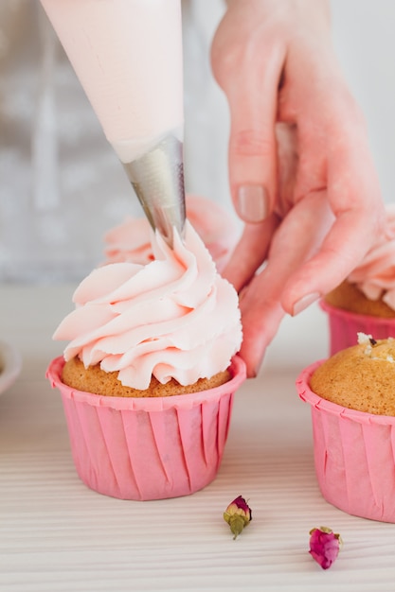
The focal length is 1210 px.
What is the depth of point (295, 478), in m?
0.42
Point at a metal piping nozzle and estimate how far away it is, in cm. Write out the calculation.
Position in the image: (161, 186)
Edge pixels: (157, 144), (171, 247)
Span in pixels = sqrt((171 - 157)^2 + (247 - 144)^2) = 104 px
Real span: about 3.6 cm
Depth = focal length * real span / span in pixels = 1210 * 3.6 / 104 = 41.9 cm
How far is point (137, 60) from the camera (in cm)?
38.7
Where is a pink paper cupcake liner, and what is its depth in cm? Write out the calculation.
Position in the image: (147, 437)
Edge pixels: (71, 439), (226, 435)
Span in pixels = sqrt((226 - 71)^2 + (439 - 435)^2) = 155 px
Real span: about 5.2 cm
Depth = focal length * real span / span in pixels = 1210 * 5.2 / 155 = 40.6 cm
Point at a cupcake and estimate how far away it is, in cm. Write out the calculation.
Position in the image: (150, 372)
Edge pixels: (133, 498), (188, 224)
Span in pixels = sqrt((188 - 133)^2 + (498 - 224)^2) = 279 px
Real span: about 9.4 cm
Depth = focal length * real span / span in pixels = 1210 * 9.4 / 279 = 40.8 cm
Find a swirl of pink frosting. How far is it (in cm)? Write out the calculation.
Position in the image: (156, 317)
Edge pixels: (54, 334), (238, 302)
Span in pixels = sqrt((238 - 54)^2 + (334 - 302)^2) = 187 px
Real span: about 6.3 cm
Depth = focal length * real span / span in pixels = 1210 * 6.3 / 187 = 40.8 cm
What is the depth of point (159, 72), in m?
0.39
